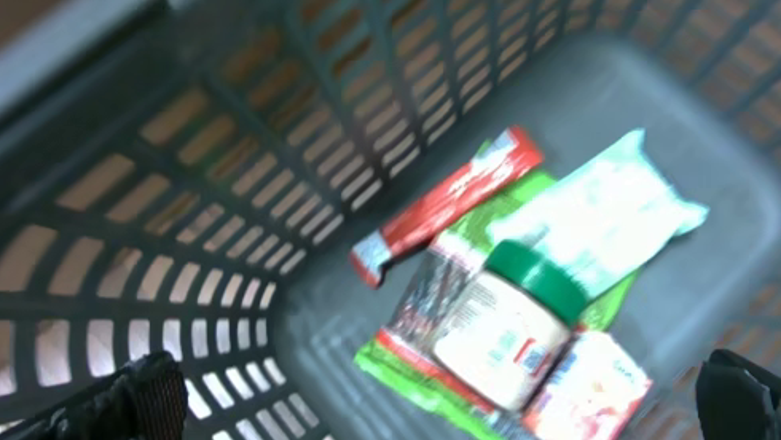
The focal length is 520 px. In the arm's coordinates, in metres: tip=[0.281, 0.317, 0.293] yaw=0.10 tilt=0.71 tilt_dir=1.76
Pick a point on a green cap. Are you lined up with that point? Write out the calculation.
Green cap: pixel (515, 263)
Where the gripper would land if it went straight down: (469, 344)
Gap right in the image ≈ 0.027 m
Gap up in the image ≈ 0.046 m
Image right, in the arm's axes = (cos(yaw), sin(yaw)) = (cos(0.10), sin(0.10)) = (0.995, 0.100)
Image up, in the arm's axes = (-sin(yaw), cos(yaw)) = (-0.100, 0.995)
Move = gap right × image right + gap up × image up = 0.027 × (0.995, 0.100) + 0.046 × (-0.100, 0.995) = (0.022, 0.048) m
Goal = tip + move = (0.281, 0.317) + (0.022, 0.048) = (0.303, 0.365) m
Distance to move = √(0.022² + 0.048²) = 0.053 m
Lined up (within 0.02 m)? 0.053 ≥ 0.02, so no
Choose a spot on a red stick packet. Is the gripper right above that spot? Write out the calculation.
Red stick packet: pixel (512, 155)
Where the gripper would land if it went straight down: (469, 344)
Gap right in the image ≈ 0.030 m
Gap up in the image ≈ 0.128 m
Image right, in the arm's axes = (cos(yaw), sin(yaw)) = (cos(0.10), sin(0.10)) = (0.995, 0.100)
Image up, in the arm's axes = (-sin(yaw), cos(yaw)) = (-0.100, 0.995)
Move = gap right × image right + gap up × image up = 0.030 × (0.995, 0.100) + 0.128 × (-0.100, 0.995) = (0.017, 0.130) m
Goal = tip + move = (0.281, 0.317) + (0.017, 0.130) = (0.298, 0.447) m
Distance to move = √(0.017² + 0.130²) = 0.131 m
Lined up (within 0.02 m)? 0.131 ≥ 0.02, so no
